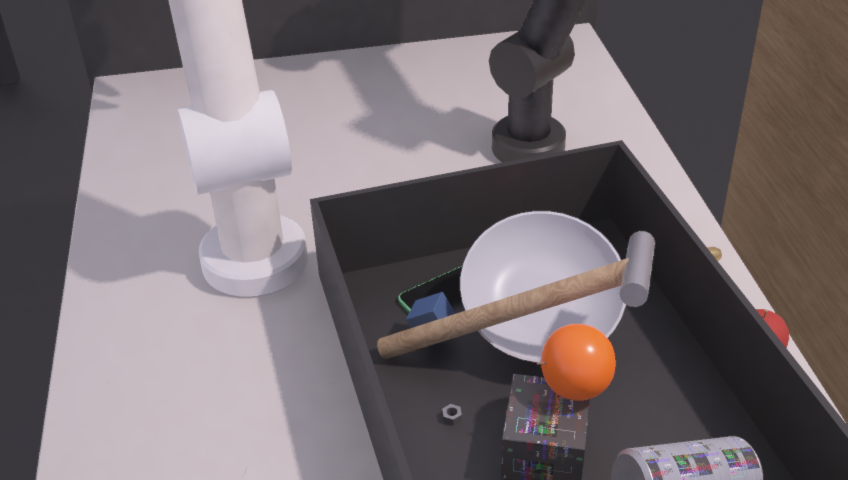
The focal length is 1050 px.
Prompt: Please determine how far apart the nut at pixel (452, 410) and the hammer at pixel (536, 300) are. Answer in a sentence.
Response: My estimate is 15.1 centimeters.

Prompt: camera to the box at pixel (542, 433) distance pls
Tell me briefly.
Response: About 102.1 centimeters.

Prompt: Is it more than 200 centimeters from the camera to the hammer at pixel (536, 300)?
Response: No

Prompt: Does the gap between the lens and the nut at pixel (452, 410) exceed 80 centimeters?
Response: Yes

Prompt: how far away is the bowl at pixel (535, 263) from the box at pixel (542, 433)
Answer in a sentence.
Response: It's about 25.7 centimeters.

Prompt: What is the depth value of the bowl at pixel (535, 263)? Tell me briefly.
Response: 122.0 centimeters or so.

